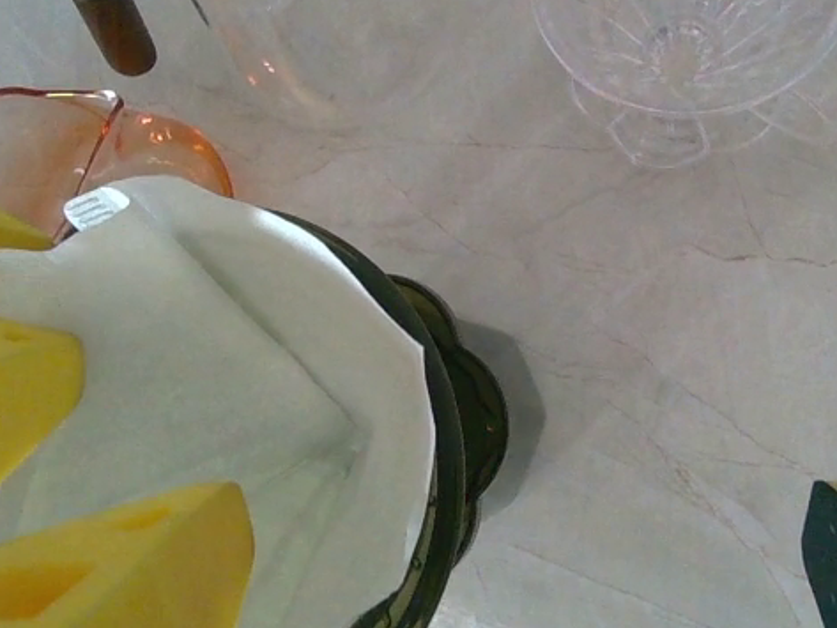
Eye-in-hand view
**If you faced the camera, which of your ears, right or left, would be farther from the orange dripper seen at [68, 147]?**
left

**If you stuck a marker halfway between the orange dripper seen at [68, 147] and the filter seen at [207, 361], which side of the marker would the filter seen at [207, 361] be on, left or right?**
right

**If the orange dripper seen at [68, 147] were moved to exactly where the filter seen at [207, 361] is, would it look smaller in the photo?**
no

